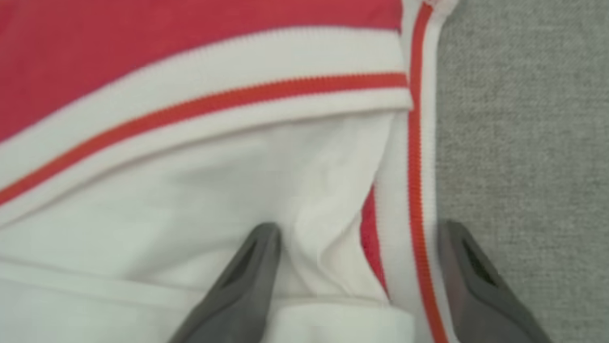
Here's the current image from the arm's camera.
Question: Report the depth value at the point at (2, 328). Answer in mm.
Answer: ~97 millimetres

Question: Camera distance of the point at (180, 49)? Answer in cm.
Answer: ~8.9 centimetres

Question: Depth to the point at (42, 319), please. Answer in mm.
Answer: ~96 millimetres

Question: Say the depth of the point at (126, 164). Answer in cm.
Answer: ~9.1 centimetres

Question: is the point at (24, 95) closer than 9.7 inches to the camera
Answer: yes

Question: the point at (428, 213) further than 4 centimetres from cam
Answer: yes

